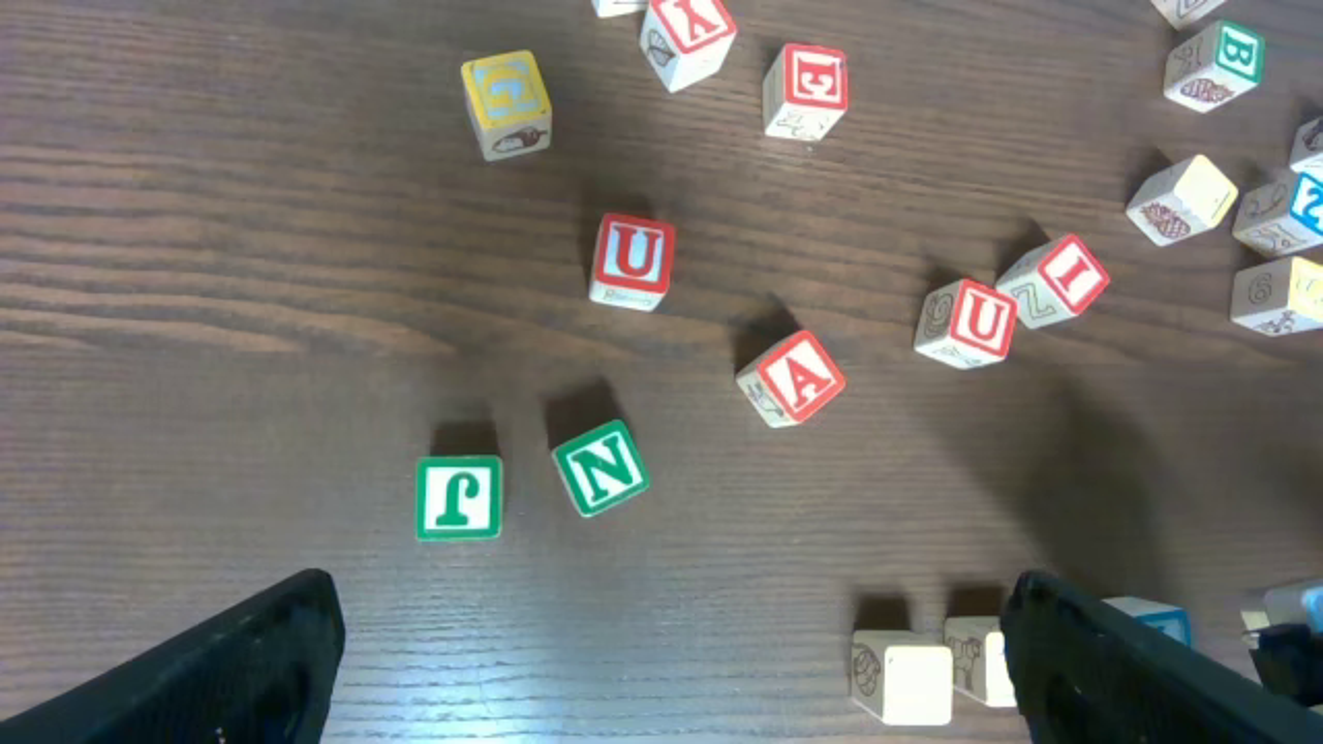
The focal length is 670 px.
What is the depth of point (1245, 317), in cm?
35.9
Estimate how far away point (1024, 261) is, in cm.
33.0
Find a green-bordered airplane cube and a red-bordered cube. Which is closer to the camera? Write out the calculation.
Green-bordered airplane cube: at (600, 463), depth ≈ 26.0 cm
Red-bordered cube: at (807, 83), depth ≈ 30.2 cm
Depths: 26.0 < 30.2
Closer to the camera: green-bordered airplane cube
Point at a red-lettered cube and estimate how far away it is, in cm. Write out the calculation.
Pixel: (792, 381)
Edges: (755, 408), (826, 355)
Apparent size = sqrt((826 - 755)^2 + (408 - 355)^2) = 89 px
Actual size ≈ 3.8 cm
Distance from the camera = focal length * actual size / apparent size = 670 * 3.8 / 89 = 28.6 cm
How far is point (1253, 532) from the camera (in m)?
0.350
